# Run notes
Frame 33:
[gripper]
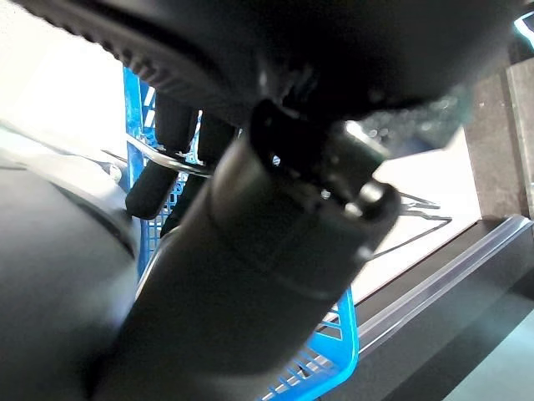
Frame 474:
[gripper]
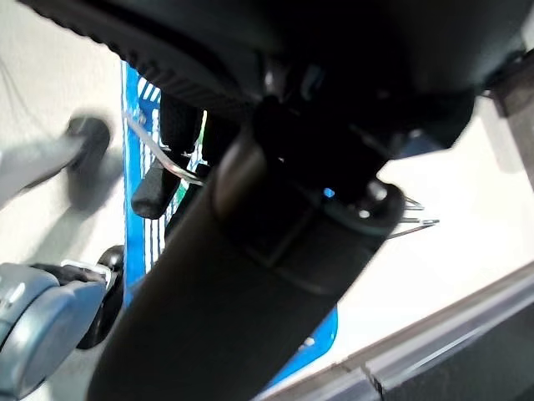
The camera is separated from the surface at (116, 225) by 48.0 cm.
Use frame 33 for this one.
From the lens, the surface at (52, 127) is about 45.6 cm away.
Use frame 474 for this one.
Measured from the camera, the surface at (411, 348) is 47.5 cm away.
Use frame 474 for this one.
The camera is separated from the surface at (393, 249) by 63.3 cm.
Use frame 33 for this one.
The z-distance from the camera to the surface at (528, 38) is 67.3 cm.
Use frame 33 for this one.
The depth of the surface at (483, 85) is 72.0 cm.
